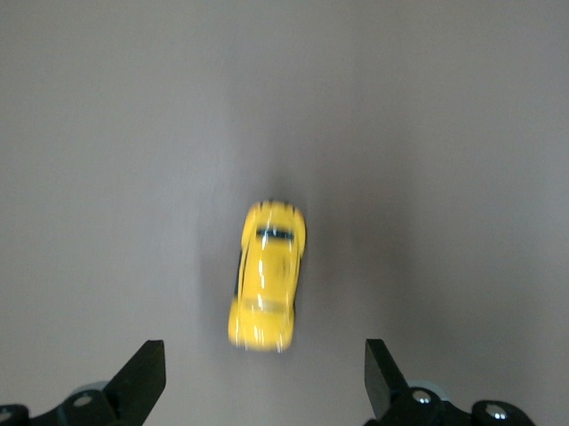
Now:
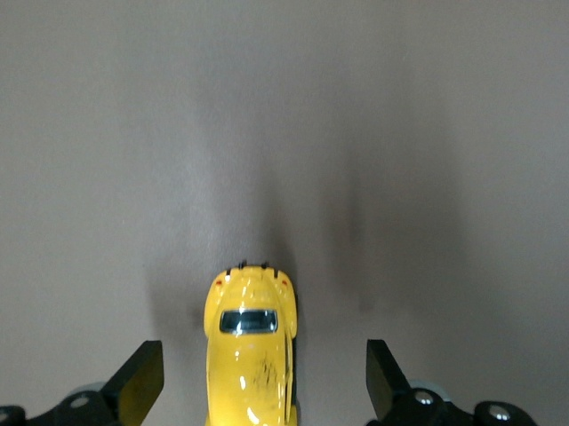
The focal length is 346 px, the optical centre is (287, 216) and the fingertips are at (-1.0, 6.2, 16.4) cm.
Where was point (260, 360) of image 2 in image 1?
[282, 257]
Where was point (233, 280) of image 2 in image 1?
[264, 208]
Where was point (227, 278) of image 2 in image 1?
[260, 206]
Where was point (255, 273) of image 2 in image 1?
[280, 206]
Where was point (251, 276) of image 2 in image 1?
[277, 208]
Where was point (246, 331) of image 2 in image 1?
[275, 238]
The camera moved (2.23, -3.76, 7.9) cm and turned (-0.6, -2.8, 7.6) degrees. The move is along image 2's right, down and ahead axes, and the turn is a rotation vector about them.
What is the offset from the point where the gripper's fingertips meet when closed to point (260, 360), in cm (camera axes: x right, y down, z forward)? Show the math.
Match in image 1: (282, 257)
Lens distortion: small
Corrected for the turn = (282, 257) rotated by (0.6, 2.8, -7.6) degrees = (304, 253)
Parallax in y = 253 - 360 = -107 px
Pixels from centre = 253 - 216 = 37 px
Depth = (focal length * move down - pixels from centre * move ahead) / parallax = (346 * (-3.76) - 37 * 7.9) / (-107) = (-1300.96 - 292.3) / (-107) = -1593.26 / (-107) = 14.9 cm
Right of the camera = (x - centre x) * depth / focal length = (260 - 287) * 14.9 / 346 = -1.2 cm
Down from the camera = (y - centre y) * depth / focal length = (360 - 216) * 14.9 / 346 = 6.2 cm
From the fingertips = (right, down, depth) - fingertips = (-1.2, 6.2, 14.9) - (-1.0, 6.2, 16.4) = (-0.2, 0.0, -1.5) cm
Would closing now pinch that exact spot? yes
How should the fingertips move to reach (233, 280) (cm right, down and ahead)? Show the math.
Match in image 1: (264, 208)
Lens distortion: small
Corrected for the turn = (264, 208) rotated by (0.6, 2.8, -7.6) degrees = (280, 206)
Parallax in y = 206 - 280 = -74 px
Pixels from centre = 206 - 216 = -10 px
Depth = (focal length * move down - pixels from centre * move ahead) / parallax = (346 * (-3.76) - (-10) * 7.9) / (-74) = (-1300.96 - (-79)) / (-74) = -1221.96 / (-74) = 16.5 cm
Right of the camera = (x - centre x) * depth / focal length = (233 - 287) * 16.5 / 346 = -2.6 cm
Down from the camera = (y - centre y) * depth / focal length = (280 - 216) * 16.5 / 346 = 3.1 cm
From the fingertips = (right, down, depth) - fingertips = (-2.6, 3.1, 16.5) - (-1.0, 6.2, 16.4) = (-1.6, -3.1, 0.1) cm
Would closing now pinch that exact spot? no
